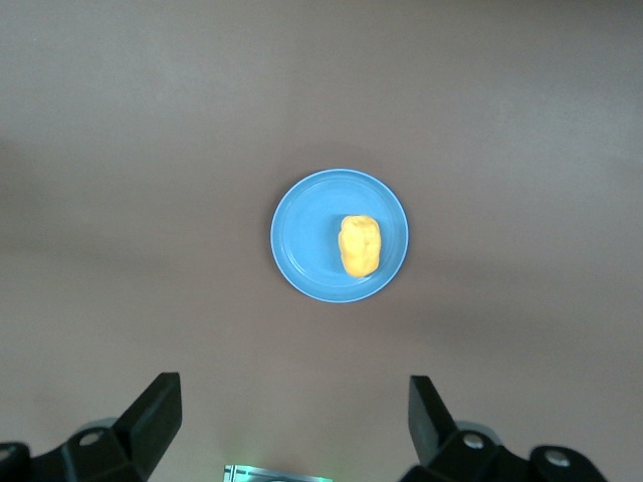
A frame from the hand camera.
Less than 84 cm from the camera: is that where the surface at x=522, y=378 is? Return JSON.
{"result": true}

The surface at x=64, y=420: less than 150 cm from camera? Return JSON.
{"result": true}

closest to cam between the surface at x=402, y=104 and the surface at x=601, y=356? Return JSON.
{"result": "surface at x=402, y=104"}

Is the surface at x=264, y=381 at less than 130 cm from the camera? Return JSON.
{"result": true}

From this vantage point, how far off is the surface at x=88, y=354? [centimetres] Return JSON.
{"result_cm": 63.2}

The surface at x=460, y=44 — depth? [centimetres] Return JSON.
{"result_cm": 51.9}

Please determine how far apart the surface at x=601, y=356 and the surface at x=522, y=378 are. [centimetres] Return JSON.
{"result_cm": 12.7}

